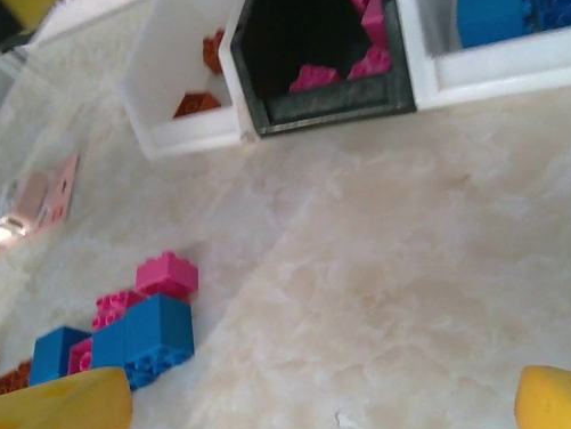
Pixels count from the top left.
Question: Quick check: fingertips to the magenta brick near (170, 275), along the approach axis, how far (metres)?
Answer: Still 0.196 m.

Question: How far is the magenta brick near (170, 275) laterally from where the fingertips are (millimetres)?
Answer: Probably 105 mm left.

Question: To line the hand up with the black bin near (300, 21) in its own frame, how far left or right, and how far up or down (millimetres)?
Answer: Go 17 mm left and 60 mm up.

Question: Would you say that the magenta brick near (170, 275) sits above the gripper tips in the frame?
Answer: Yes.

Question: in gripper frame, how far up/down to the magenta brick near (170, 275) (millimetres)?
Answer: Move 98 mm down.

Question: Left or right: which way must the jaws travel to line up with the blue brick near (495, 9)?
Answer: From what I can see, right.

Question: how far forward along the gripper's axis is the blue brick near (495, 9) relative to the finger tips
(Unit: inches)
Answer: Around 9.1 in forward.

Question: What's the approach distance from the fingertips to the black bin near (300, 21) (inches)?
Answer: 13.5 in along the approach axis.

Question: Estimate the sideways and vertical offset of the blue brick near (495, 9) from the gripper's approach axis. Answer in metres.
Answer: Shift 0.107 m right and 0.070 m up.

